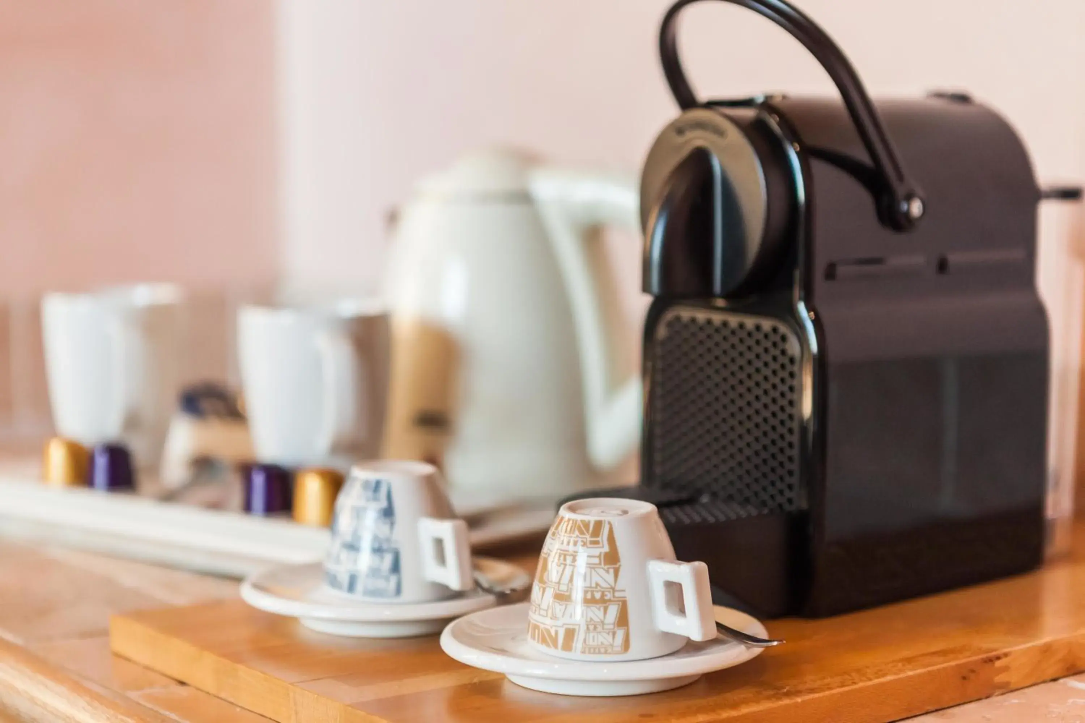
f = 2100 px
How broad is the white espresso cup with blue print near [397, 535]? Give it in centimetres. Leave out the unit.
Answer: 6.6
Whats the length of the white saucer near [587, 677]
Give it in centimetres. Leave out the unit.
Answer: 12.8
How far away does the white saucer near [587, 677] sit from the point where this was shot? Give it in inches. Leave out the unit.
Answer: 33.1
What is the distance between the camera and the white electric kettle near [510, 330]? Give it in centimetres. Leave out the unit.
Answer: 123.5
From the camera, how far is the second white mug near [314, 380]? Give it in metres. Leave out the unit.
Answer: 1.196
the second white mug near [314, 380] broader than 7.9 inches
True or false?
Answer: false
